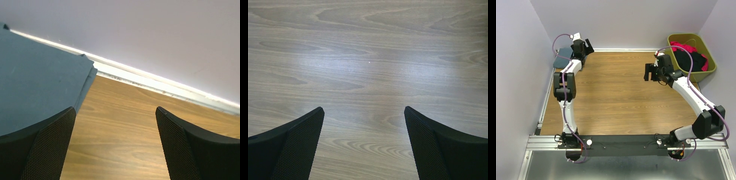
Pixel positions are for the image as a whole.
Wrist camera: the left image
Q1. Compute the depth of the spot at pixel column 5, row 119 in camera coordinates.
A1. 20.6 centimeters.

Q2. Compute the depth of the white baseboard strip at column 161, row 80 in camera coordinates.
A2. 35.3 centimeters.

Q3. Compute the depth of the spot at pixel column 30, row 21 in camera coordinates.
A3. 25.1 centimeters.

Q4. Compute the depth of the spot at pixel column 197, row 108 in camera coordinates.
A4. 36.0 centimeters.

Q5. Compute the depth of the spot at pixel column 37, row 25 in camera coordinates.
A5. 25.8 centimeters.

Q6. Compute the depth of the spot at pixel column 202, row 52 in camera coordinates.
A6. 26.2 centimeters.

